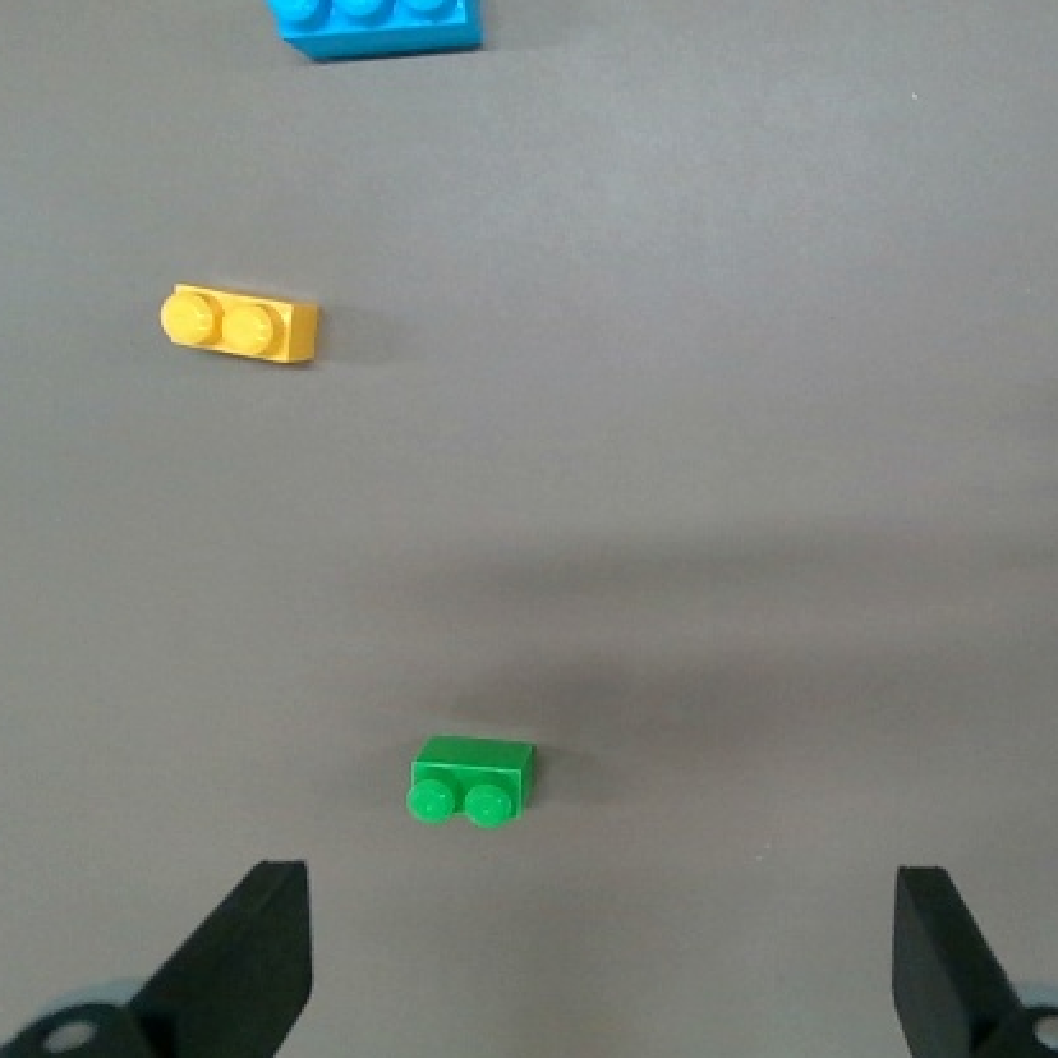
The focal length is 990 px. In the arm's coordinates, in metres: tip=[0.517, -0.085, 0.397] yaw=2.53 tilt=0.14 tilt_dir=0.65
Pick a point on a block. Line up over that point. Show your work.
Block: pixel (415, 3)
Where the gripper would land: (681, 466)
Error right in the picture ≈ -0.123 m
Error up in the picture ≈ 0.233 m
Picture right, in the arm's axes = (cos(yaw), sin(yaw)) = (cos(2.53), sin(2.53)) = (-0.819, 0.574)
Picture up, in the arm's axes = (-sin(yaw), cos(yaw)) = (-0.574, -0.819)
Move = error right * picture right + error up * picture up = -0.123 * (-0.819, 0.574) + 0.233 * (-0.574, -0.819) = (-0.033, -0.261) m
New position = tip + move = (0.517, -0.085) + (-0.033, -0.261) = (0.484, -0.346) m
Distance to move = sqrt((-0.033)^2 + (-0.261)^2) = 0.263 m
Lined up to begin with (within 0.02 m)? 0.263 >= 0.02, so no
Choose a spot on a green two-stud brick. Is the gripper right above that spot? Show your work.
Green two-stud brick: pixel (466, 775)
Where the gripper would land: (681, 466)
Error right in the picture ≈ -0.122 m
Error up in the picture ≈ -0.167 m
Picture right, in the arm's axes = (cos(yaw), sin(yaw)) = (cos(2.53), sin(2.53)) = (-0.819, 0.574)
Picture up, in the arm's axes = (-sin(yaw), cos(yaw)) = (-0.574, -0.819)
Move = error right * picture right + error up * picture up = -0.122 * (-0.819, 0.574) + (-0.167) * (-0.574, -0.819) = (0.196, 0.067) m
New position = tip + move = (0.517, -0.085) + (0.196, 0.067) = (0.713, -0.018) m
Distance to move = sqrt(0.196^2 + 0.067^2) = 0.207 m
Lined up (within 0.02 m)? 0.207 >= 0.02, so no
